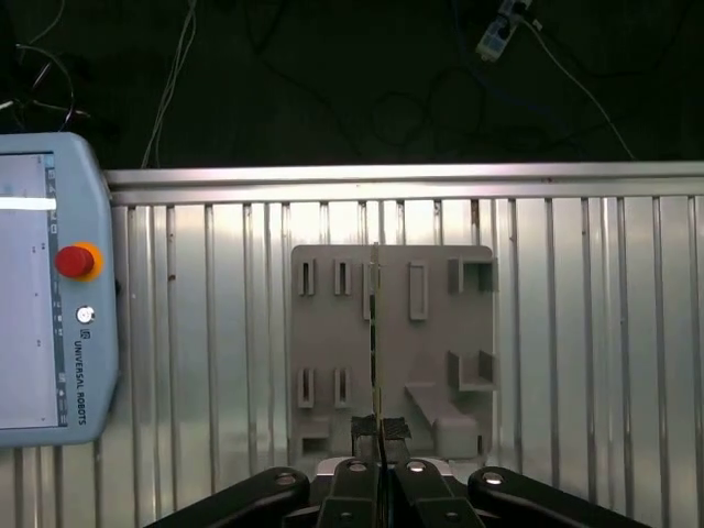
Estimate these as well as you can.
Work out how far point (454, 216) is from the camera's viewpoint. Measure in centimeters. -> 45.9 cm
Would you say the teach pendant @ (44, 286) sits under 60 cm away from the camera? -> yes
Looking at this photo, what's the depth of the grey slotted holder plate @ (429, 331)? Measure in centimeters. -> 44.8 cm
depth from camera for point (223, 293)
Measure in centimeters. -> 45.0 cm
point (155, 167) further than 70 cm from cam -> yes
